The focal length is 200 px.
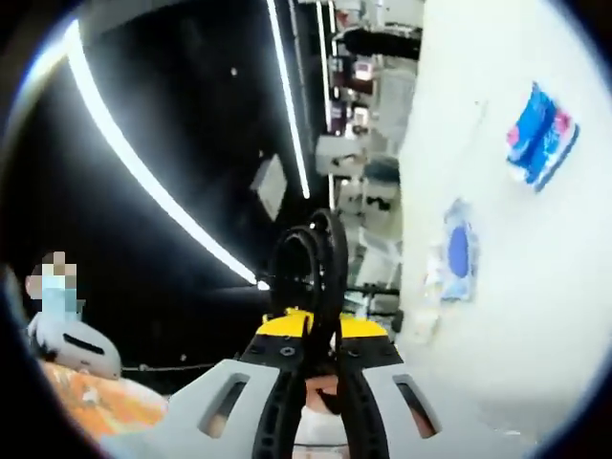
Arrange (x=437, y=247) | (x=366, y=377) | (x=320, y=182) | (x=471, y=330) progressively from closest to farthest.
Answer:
1. (x=366, y=377)
2. (x=471, y=330)
3. (x=437, y=247)
4. (x=320, y=182)

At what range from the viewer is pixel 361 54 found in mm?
1873

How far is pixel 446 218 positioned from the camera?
42.8cm

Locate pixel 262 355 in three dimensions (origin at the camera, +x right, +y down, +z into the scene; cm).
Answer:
(-2.1, 5.0, 6.3)

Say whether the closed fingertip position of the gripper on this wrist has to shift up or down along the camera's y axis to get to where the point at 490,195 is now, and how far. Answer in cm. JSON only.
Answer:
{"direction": "up", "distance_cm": 10.9}

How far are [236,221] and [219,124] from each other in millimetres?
1512

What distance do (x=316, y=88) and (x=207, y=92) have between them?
11.518 ft

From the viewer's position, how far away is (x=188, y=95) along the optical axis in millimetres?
1550

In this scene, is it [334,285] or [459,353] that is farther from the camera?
[459,353]

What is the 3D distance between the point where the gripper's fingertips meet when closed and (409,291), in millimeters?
674

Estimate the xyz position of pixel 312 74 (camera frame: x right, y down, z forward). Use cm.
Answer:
(-13.7, -393.4, 426.7)

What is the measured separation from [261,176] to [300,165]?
72.64 inches

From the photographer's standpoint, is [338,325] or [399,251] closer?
[338,325]

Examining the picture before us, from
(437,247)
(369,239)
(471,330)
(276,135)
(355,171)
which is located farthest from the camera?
(355,171)

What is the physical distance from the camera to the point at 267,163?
3.361 metres

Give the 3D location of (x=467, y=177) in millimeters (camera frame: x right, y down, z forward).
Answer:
(347, -108, 368)

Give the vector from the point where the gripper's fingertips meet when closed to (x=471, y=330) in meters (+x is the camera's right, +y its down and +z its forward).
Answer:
(0.275, 0.143, 0.127)

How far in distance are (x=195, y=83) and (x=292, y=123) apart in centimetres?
263.6

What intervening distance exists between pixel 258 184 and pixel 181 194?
4.879 ft

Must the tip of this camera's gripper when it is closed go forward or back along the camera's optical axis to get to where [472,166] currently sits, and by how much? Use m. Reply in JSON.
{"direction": "forward", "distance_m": 0.212}

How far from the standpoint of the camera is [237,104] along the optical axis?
237.2cm

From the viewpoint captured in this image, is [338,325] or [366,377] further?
[338,325]

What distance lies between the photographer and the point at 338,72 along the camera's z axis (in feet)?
8.469

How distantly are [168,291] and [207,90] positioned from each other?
2526 mm

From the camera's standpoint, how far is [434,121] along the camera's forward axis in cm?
55.8

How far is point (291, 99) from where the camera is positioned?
3.664 m

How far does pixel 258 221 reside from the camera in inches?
144.63
